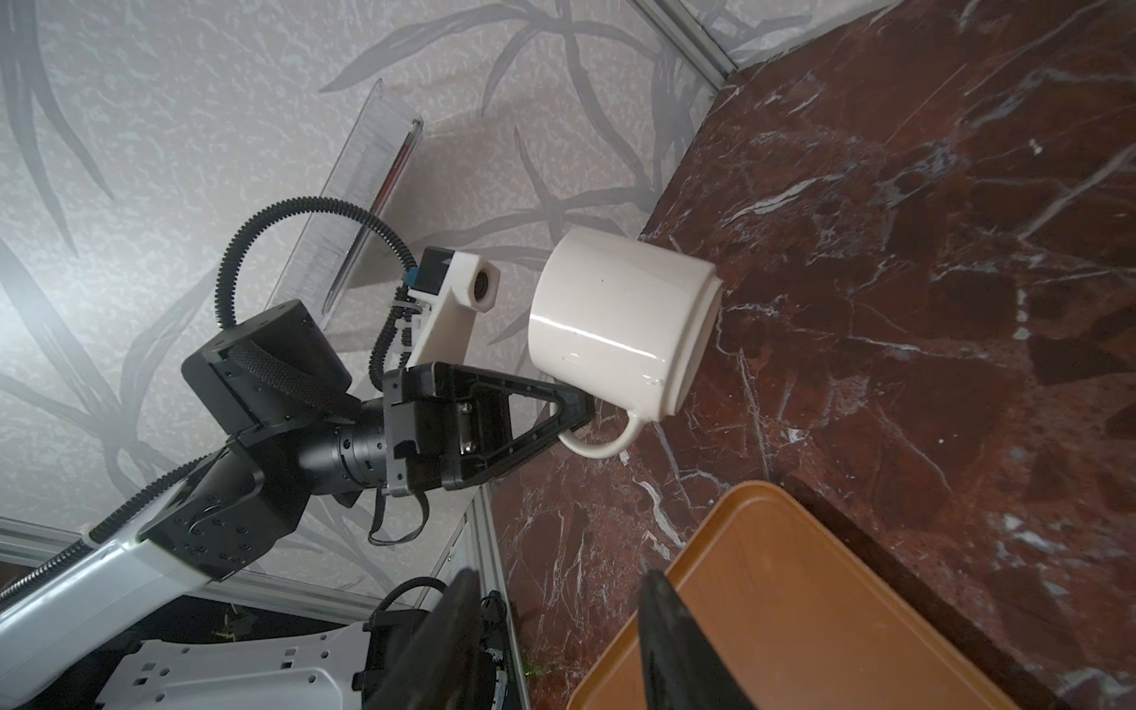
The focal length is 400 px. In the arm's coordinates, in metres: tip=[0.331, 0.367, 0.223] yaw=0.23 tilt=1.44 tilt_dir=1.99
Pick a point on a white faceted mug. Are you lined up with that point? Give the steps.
White faceted mug: at (625, 302)
Where the gripper would land, going straight down: below the image
Error right in the image ≈ 0.020 m
Error up in the image ≈ 0.117 m
Image right, in the arm's axes = (cos(yaw), sin(yaw)) = (cos(0.23), sin(0.23)) = (0.974, 0.228)
Image up, in the arm's axes = (-sin(yaw), cos(yaw)) = (-0.228, 0.974)
Move = error right × image right + error up × image up = 0.020 × (0.974, 0.228) + 0.117 × (-0.228, 0.974) = (-0.007, 0.119) m
Goal = tip + move = (0.331, 0.367) + (-0.007, 0.119) = (0.324, 0.486) m
Length of the move = √((-0.007)² + 0.119²) = 0.119 m
Lined up (within 0.02 m)? 0.119 ≥ 0.02, so no
